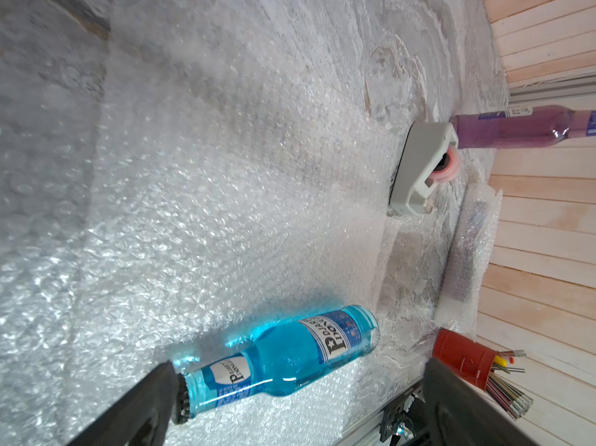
### If a text caption were centered exactly between the blue bottle seen at (303, 348) and the purple wine bottle seen at (535, 127), on which side of the caption would the blue bottle seen at (303, 348) be: left or right?
Left

### Suppose a haze effect is added that grows stronger toward the top of the picture; which of the blue bottle seen at (303, 348) or the purple wine bottle seen at (535, 127) looks hazier?
The purple wine bottle

### Would the purple wine bottle seen at (535, 127) need a longer hook than the blue bottle seen at (303, 348) to pull it in to the camera?
Yes

### Suppose a bug flipped the camera feed horizontally. Would the blue bottle seen at (303, 348) then show up to the right or left of the purple wine bottle seen at (535, 127)?
Right

